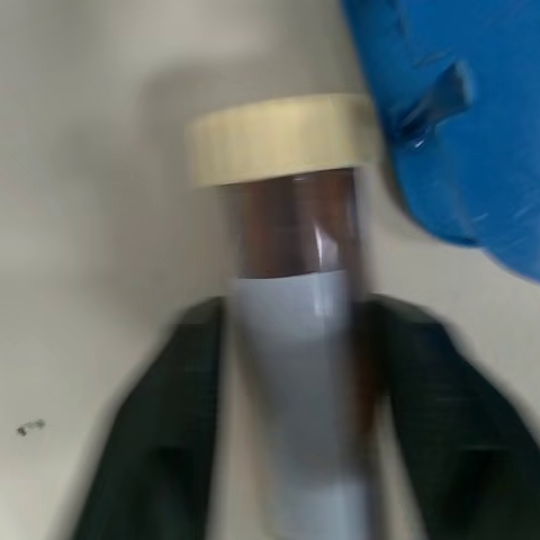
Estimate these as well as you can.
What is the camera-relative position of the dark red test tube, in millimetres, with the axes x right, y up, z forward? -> [7, -6, 84]
